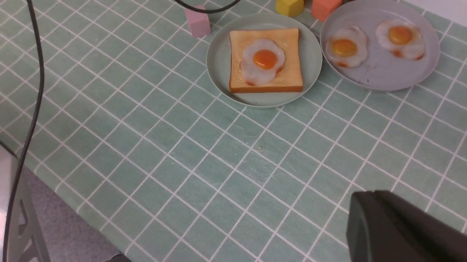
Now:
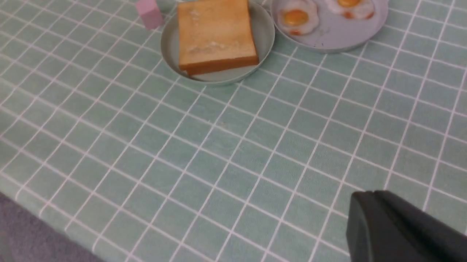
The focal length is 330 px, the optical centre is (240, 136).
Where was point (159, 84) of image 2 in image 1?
[201, 97]
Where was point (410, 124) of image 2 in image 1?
[444, 179]
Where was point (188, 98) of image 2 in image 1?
[227, 115]
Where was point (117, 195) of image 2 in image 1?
[152, 204]
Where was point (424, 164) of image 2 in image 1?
[452, 222]
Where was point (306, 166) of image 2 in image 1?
[337, 205]
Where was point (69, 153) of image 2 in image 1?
[109, 154]
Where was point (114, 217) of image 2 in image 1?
[148, 226]
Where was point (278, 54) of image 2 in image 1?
[322, 84]
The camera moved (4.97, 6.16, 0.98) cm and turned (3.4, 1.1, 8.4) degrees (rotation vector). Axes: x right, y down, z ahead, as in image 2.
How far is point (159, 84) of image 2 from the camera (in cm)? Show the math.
Match in image 1: (201, 97)
Lens distortion: small
With the camera's turn undone = (201, 97) rotated by (-3.4, -1.1, -8.4) degrees = (191, 123)
Disparity in y = 123 − 84 = 39 px
Pixels from centre = 123 − 136 = -13 px
Depth = (focal length × move down − pixels from centre × move ahead) ÷ disparity = (330 × 6.16 − (-13) × 0.98) ÷ 39 = (2032.8 − (-12.74)) ÷ 39 = 2045.54 ÷ 39 = 52.4 cm
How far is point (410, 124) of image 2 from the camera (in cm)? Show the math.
Match in image 1: (444, 179)
Lens distortion: small
With the camera's turn undone = (444, 179) rotated by (-3.4, -1.1, -8.4) degrees = (442, 169)
Disparity in y = 169 − 124 = 45 px
Pixels from centre = 169 − 136 = 33 px
Depth = (focal length × move down − pixels from centre × move ahead) ÷ disparity = (330 × 6.16 − 33 × 0.98) ÷ 45 = (2032.8 − 32.34) ÷ 45 = 2000.46 ÷ 45 = 44.5 cm
